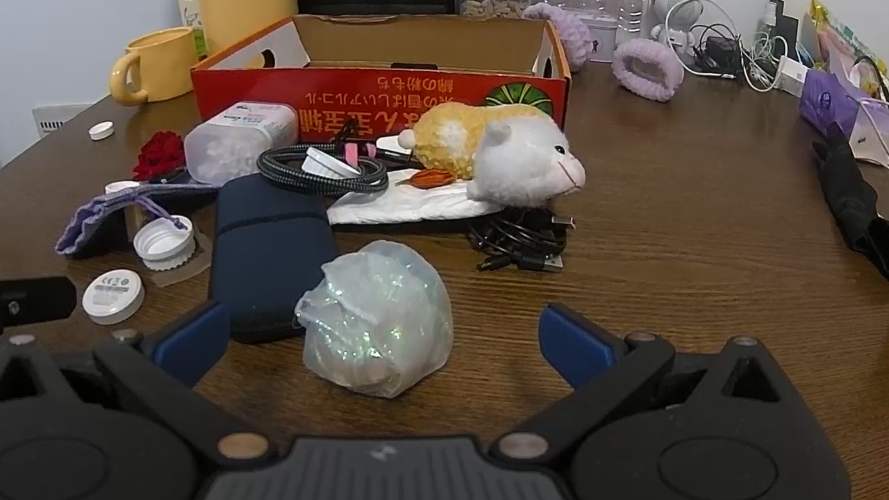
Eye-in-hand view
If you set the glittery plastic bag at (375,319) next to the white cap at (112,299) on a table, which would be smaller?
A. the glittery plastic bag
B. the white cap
B

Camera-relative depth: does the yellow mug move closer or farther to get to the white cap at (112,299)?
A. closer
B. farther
A

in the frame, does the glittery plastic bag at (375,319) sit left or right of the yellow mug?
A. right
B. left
A

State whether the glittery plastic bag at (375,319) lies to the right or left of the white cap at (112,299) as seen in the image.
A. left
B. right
B

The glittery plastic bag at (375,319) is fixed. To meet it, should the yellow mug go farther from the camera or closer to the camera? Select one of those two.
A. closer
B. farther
A

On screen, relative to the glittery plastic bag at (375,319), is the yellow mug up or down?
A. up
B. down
A

